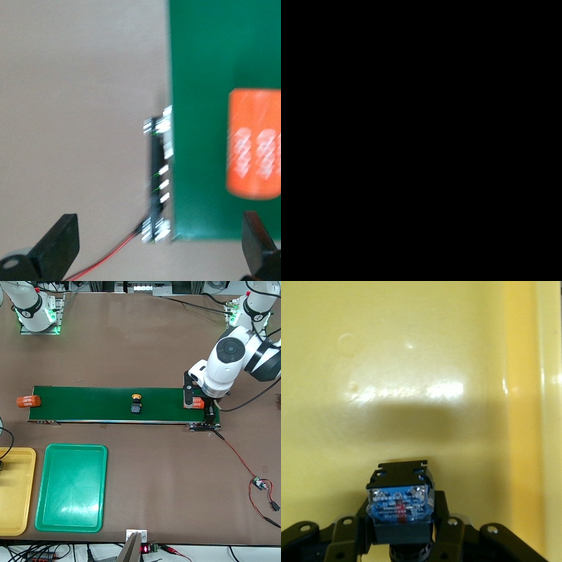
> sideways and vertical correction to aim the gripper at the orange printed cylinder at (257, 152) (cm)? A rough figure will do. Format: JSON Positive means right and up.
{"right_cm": 7, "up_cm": 3}
